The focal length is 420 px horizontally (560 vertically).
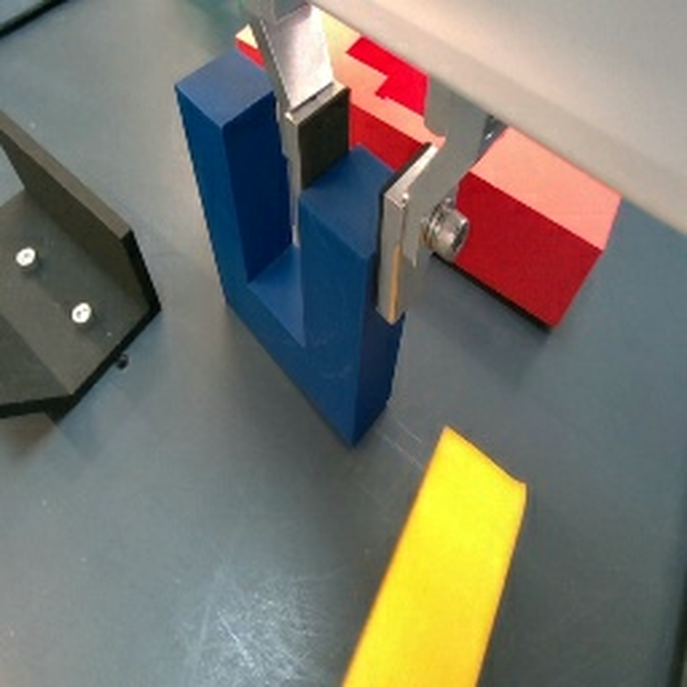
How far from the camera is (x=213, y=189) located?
0.192 meters

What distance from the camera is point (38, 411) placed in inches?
7.70

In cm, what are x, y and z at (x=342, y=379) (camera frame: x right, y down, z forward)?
(0.3, 1.2, 18.6)

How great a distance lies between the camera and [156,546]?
7.32 inches

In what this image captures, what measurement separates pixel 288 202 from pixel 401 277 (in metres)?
0.095

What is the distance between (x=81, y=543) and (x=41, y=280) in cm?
12.0

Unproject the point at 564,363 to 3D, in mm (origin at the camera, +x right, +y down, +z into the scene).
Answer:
(128, 9, 232)

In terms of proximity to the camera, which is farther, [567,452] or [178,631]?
[567,452]

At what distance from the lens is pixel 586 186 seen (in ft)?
0.697

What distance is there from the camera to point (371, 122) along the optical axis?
235 millimetres

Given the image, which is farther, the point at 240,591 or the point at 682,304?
the point at 682,304

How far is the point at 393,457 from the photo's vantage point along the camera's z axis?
0.677ft

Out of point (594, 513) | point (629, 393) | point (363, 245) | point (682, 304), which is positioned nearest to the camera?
point (363, 245)

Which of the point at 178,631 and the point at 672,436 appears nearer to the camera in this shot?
the point at 178,631

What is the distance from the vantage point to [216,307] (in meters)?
0.240

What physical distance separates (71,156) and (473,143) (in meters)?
0.295

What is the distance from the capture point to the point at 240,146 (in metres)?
0.170

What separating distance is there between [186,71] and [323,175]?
0.251 m

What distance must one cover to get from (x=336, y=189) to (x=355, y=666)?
12.1 centimetres

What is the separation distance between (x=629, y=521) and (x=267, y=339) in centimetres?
18.9

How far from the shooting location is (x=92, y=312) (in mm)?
229

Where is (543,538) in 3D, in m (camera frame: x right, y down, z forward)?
(0.096, 0.068, 0.193)

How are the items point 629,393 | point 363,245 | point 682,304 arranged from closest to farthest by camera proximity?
point 363,245, point 629,393, point 682,304
